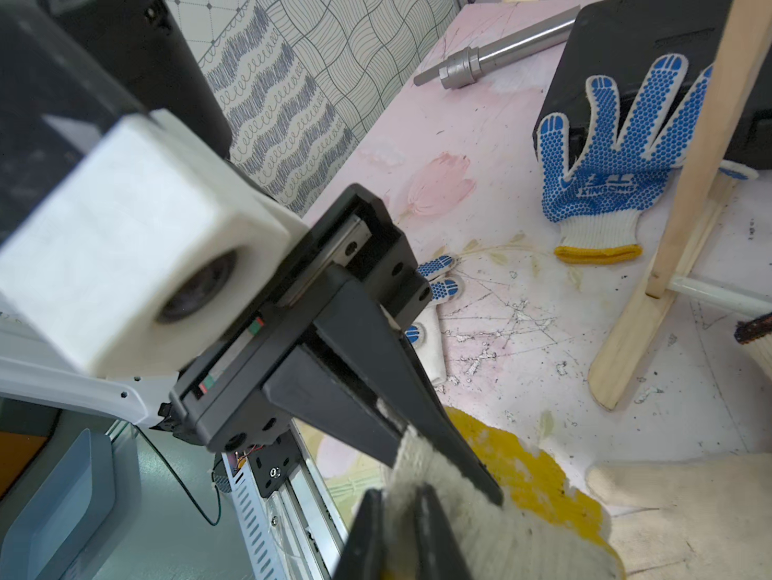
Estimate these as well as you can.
The fingertips would draw level with the white rod after a forward move of 0.18 m.
For the fingers to line up with the white rod, the hand should shift 0.25 m right.
